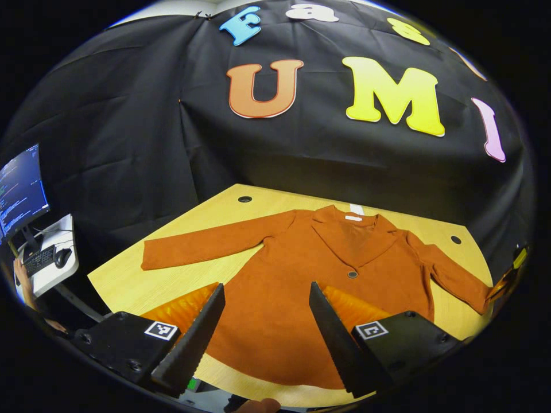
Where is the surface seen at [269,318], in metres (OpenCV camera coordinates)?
(-0.008, 0.207, 0.248)

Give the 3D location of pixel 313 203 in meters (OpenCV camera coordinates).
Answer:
(0.135, -0.011, 0.648)

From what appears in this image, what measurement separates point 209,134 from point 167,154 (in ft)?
0.75

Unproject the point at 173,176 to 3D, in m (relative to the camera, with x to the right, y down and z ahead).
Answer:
(-0.486, -0.165, 0.773)

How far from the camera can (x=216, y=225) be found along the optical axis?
1.708 ft

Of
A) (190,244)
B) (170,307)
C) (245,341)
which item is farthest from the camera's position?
(190,244)

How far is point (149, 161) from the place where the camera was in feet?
2.23

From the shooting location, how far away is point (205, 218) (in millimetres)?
560

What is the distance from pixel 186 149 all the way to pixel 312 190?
622mm

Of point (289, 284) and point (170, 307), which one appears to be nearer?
point (170, 307)

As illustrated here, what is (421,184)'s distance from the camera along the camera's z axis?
1.585 ft

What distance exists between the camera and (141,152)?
2.100ft

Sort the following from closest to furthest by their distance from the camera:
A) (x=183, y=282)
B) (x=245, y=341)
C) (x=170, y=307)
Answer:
1. (x=170, y=307)
2. (x=245, y=341)
3. (x=183, y=282)

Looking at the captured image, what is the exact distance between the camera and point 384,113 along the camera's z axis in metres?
0.44

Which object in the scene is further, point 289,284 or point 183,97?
point 183,97

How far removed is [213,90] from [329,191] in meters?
0.69

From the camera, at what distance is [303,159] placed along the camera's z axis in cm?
62.3

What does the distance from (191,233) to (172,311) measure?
1.394ft

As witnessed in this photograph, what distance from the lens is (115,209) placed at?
24.90 inches

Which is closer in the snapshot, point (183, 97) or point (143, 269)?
point (143, 269)

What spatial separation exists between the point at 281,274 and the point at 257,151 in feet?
1.73

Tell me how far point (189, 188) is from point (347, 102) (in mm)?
805

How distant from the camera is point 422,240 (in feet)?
1.35
